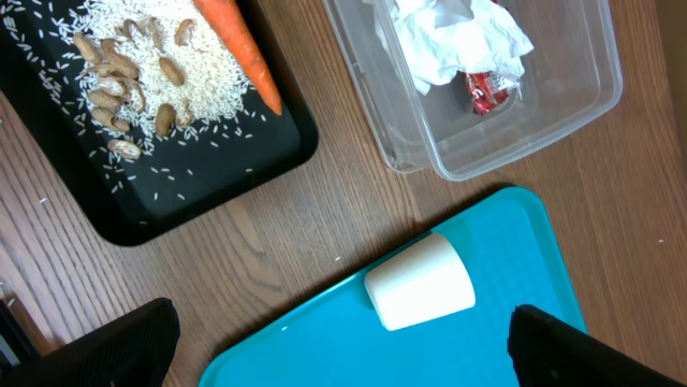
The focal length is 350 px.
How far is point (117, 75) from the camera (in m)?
0.28
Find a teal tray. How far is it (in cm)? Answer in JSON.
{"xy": [327, 345], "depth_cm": 36.1}
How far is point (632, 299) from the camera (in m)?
0.47
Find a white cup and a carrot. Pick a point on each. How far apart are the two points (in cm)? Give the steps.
White cup: pixel (419, 285), depth: about 31.9 cm
Carrot: pixel (216, 15), depth: about 27.1 cm
Gap across the image: about 28.0 cm
Depth gap = 31.9 - 27.1 = 4.8 cm
Distance = sqrt(gap across the image^2 + depth gap^2) = sqrt(28.0^2 + 4.8^2) = 28.4 cm
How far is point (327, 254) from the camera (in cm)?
35.2
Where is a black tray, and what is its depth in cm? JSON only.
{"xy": [130, 216], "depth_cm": 29.9}
